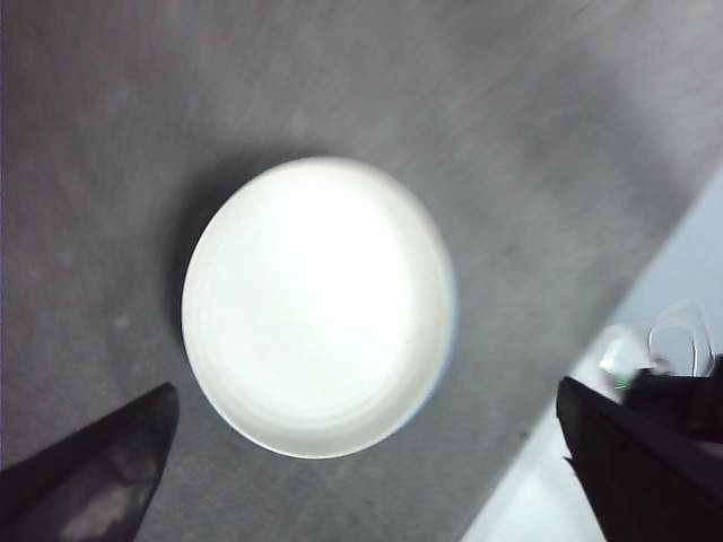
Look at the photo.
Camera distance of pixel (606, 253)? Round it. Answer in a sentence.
The z-distance from the camera to pixel (606, 253) is 50 cm.
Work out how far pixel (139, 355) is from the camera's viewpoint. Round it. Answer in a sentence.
Pixel (139, 355) appears at a camera distance of 33 cm.
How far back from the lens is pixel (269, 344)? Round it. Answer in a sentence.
From the viewpoint of this photo, pixel (269, 344) is 35 cm away.
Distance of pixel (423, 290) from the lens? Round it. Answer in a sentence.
From the lens, pixel (423, 290) is about 40 cm away.
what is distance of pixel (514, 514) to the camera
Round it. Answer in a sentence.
The range from the camera to pixel (514, 514) is 43 cm.
